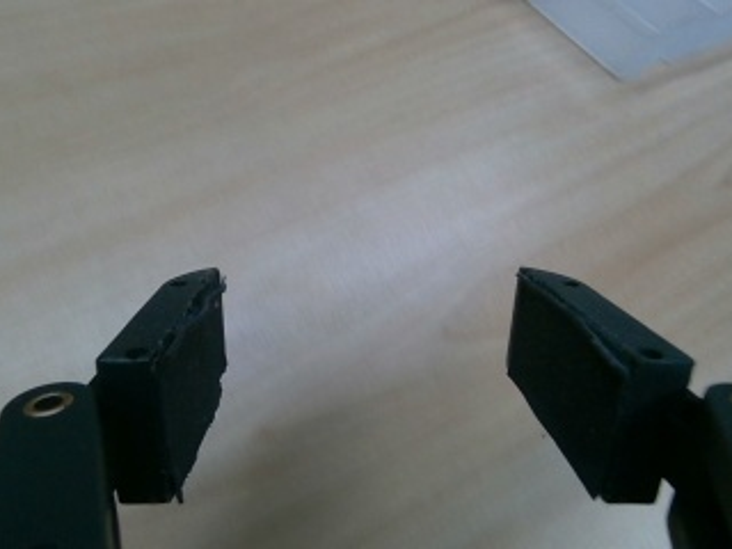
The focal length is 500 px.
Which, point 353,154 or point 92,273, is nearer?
point 92,273

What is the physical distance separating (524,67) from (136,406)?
208 mm

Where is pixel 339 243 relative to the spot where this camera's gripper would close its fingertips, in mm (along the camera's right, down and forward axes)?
(-8, -17, 46)

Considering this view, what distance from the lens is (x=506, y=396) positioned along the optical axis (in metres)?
0.142

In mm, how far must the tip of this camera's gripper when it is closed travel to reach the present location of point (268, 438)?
45

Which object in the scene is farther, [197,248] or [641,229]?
[641,229]

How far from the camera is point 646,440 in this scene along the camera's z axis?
0.238ft

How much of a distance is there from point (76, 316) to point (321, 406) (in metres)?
0.075

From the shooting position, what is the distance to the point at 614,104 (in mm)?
211

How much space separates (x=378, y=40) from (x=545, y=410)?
0.178 metres

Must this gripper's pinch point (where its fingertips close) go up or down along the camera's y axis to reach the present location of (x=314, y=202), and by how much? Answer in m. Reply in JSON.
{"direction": "up", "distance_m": 0.032}

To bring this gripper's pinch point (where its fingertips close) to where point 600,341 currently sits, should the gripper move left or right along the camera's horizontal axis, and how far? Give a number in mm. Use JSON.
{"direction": "right", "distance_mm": 36}

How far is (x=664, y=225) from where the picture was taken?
181mm

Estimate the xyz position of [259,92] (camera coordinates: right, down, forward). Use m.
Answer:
(-0.042, -0.071, 0.190)

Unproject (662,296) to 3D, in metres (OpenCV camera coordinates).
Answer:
(0.093, 0.007, 0.166)

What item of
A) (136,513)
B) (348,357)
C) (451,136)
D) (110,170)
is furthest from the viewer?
(451,136)

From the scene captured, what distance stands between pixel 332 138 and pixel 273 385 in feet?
0.311

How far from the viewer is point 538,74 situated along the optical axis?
0.706ft

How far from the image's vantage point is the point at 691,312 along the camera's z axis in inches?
6.46

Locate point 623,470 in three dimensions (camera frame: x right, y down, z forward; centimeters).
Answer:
(3.6, 2.8, 7.4)

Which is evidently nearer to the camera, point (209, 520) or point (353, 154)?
point (209, 520)

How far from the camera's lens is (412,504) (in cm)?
12.4

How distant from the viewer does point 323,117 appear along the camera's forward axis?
0.187 m

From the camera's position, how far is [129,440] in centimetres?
6.8

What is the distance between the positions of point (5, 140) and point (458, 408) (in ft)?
0.575

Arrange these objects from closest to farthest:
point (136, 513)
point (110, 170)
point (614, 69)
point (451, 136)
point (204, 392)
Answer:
1. point (204, 392)
2. point (136, 513)
3. point (110, 170)
4. point (451, 136)
5. point (614, 69)

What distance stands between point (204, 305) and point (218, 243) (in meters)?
0.073
